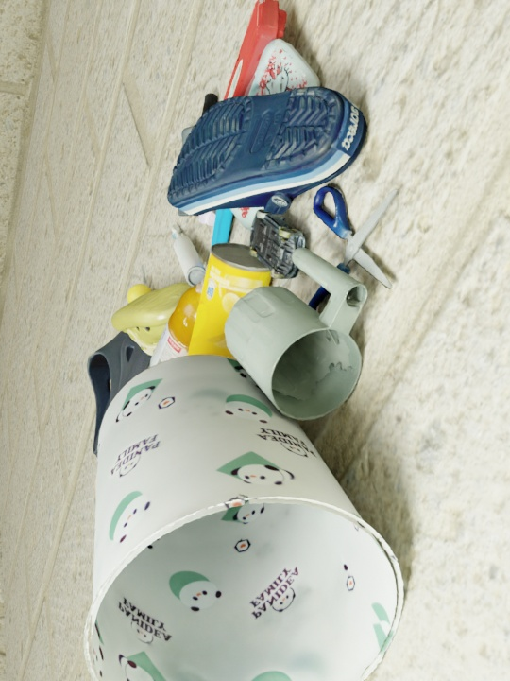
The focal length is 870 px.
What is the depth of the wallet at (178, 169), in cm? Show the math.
Opposite edges: (183, 128), (187, 214)
Physical span ≈ 11.5 cm
Apparent span = √((187 − 183)² + (214 − 128)²) = 86 px
Distance = focal length × physical span ÷ apparent span = 870 × 11.5 ÷ 86 = 116.3 cm
